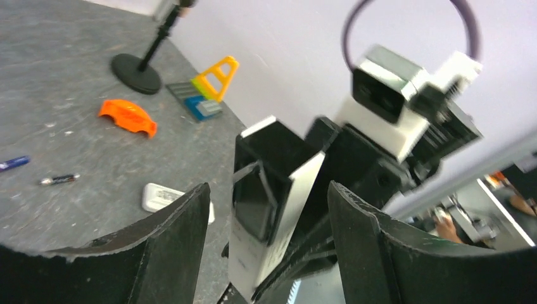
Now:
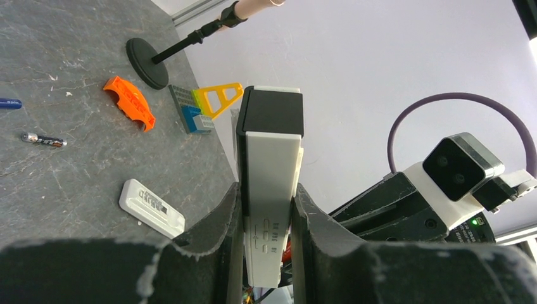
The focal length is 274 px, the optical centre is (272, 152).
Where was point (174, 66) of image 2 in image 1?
[167, 64]
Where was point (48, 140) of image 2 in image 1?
[61, 179]
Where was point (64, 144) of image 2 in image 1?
[76, 177]
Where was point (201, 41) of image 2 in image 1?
[167, 34]
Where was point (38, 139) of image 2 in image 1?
[52, 181]
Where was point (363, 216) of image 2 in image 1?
hidden
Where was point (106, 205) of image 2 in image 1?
[132, 213]
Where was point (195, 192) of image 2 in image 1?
[220, 173]
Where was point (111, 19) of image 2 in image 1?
[88, 47]
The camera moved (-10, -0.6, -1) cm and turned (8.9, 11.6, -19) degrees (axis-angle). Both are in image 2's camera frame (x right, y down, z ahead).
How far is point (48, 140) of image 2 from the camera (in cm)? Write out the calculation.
In image 1: (61, 179)
Lens distortion: small
Corrected for the turn = (61, 179) rotated by (-8.9, -11.6, 19) degrees = (-51, 135)
Disparity in x = -51 - 48 = -99 px
Pixels from centre = -51 - 272 = -323 px
Depth = (focal length * move right - pixels from centre * move ahead) / disparity = (274 * (-10) - (-323) * (-1)) / (-99) = (-2740 - 323) / (-99) = -3063 / (-99) = 30.9 cm
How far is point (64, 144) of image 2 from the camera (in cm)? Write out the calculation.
In image 1: (76, 177)
Lens distortion: small
Corrected for the turn = (76, 177) rotated by (-8.9, -11.6, 19) degrees = (-30, 139)
Disparity in x = -30 - 64 = -94 px
Pixels from centre = -30 - 272 = -302 px
Depth = (focal length * move right - pixels from centre * move ahead) / disparity = (274 * (-10) - (-302) * (-1)) / (-94) = (-2740 - 302) / (-94) = -3042 / (-94) = 32.4 cm
